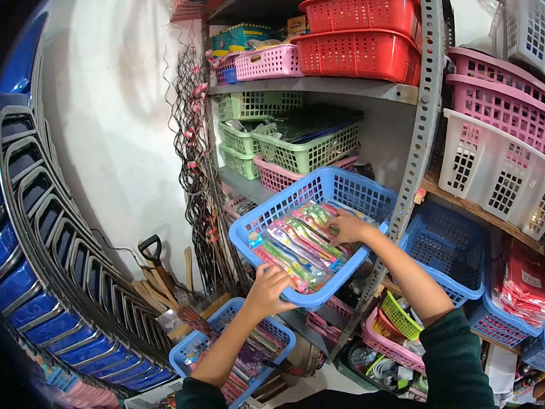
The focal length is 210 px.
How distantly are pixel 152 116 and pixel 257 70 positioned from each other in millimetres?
612

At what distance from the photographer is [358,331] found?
2.488 feet

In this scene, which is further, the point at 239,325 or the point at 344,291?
the point at 344,291

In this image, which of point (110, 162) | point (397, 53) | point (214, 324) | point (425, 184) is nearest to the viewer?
point (397, 53)

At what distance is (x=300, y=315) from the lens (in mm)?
1279

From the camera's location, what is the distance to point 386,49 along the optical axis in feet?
0.76

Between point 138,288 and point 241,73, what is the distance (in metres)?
1.12

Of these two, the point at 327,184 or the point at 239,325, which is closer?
the point at 239,325

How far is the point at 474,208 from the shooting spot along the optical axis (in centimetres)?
27.2

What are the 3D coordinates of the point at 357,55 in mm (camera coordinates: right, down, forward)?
(136, -256, 266)

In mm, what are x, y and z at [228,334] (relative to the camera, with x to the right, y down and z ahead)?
(-97, 261, 356)

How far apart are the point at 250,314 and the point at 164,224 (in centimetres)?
94.2

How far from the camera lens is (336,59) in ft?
0.99

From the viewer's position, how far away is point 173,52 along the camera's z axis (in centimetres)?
70.4

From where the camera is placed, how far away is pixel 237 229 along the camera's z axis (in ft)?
1.77

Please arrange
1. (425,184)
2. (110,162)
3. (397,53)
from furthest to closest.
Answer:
1. (110,162)
2. (425,184)
3. (397,53)

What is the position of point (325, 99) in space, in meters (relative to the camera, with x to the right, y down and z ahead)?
(0.241, -0.503, 0.883)

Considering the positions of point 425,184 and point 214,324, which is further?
point 214,324

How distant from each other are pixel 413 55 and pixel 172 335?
1.58 m

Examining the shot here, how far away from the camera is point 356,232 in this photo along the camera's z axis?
0.42 metres

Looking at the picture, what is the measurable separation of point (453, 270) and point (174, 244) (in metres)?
1.43

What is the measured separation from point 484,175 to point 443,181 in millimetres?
95

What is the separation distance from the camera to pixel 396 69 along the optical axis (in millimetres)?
252
